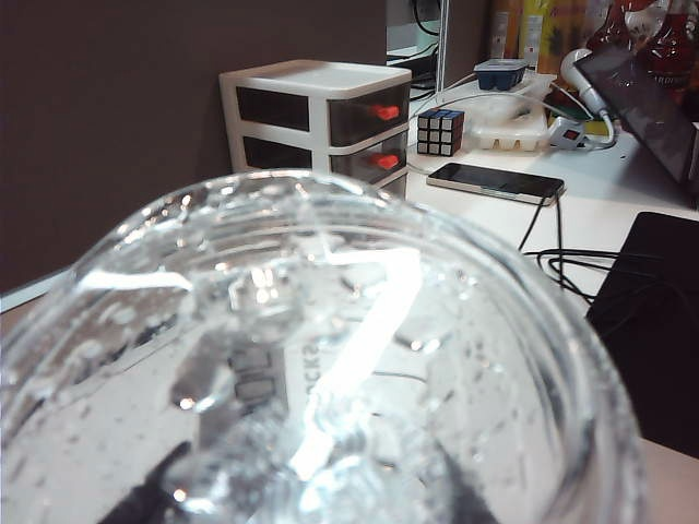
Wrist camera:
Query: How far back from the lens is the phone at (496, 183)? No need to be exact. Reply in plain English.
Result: From the viewpoint of this photo, the phone at (496, 183) is 64cm away.
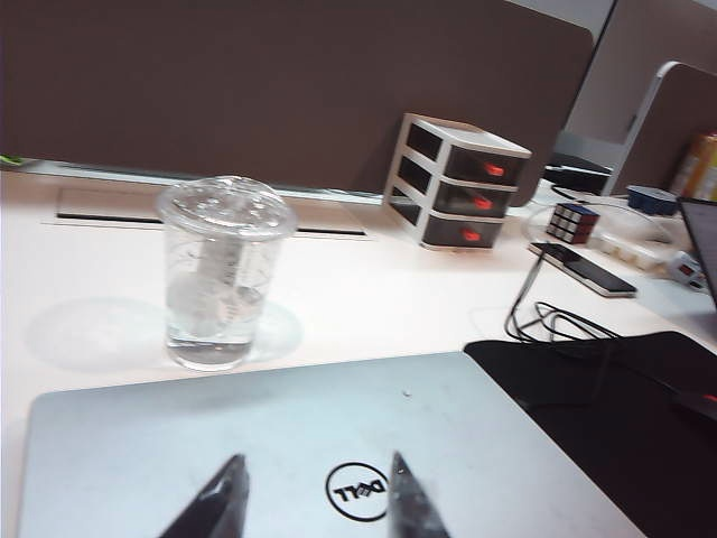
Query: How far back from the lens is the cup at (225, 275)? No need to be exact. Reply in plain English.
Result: From the viewpoint of this photo, the cup at (225, 275) is 34cm away.
